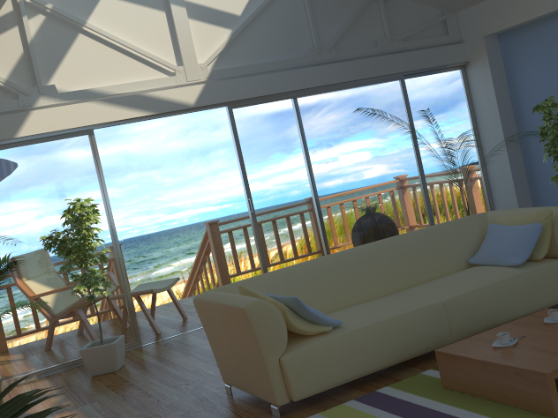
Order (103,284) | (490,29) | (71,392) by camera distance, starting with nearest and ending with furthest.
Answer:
(71,392), (103,284), (490,29)

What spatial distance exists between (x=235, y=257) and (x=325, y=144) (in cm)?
234

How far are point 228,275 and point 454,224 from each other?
14.4 feet

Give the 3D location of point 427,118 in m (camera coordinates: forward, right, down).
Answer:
(8.47, 1.62, -0.99)

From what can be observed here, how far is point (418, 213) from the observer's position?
830 cm

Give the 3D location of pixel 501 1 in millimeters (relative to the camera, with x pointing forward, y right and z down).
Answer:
(7951, 2288, -2142)

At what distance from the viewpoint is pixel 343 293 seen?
503 centimetres

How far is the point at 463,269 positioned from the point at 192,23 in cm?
359

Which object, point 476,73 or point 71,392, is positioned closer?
point 71,392

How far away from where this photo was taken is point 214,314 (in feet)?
15.0

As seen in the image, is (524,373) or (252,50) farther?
(252,50)

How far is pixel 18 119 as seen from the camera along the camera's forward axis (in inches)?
259

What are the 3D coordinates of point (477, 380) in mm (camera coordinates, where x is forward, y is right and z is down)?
(3759, 954, 826)

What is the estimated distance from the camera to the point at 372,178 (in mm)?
8084

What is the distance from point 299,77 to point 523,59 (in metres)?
2.42

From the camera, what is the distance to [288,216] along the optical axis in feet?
25.1

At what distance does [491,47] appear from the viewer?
329 inches

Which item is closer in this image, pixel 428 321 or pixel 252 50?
pixel 428 321

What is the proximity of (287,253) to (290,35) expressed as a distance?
2174mm

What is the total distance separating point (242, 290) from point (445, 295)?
1.21m

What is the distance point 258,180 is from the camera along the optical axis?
7547mm

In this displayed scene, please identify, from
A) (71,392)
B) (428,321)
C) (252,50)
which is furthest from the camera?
(252,50)

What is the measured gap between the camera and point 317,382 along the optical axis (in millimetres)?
4214
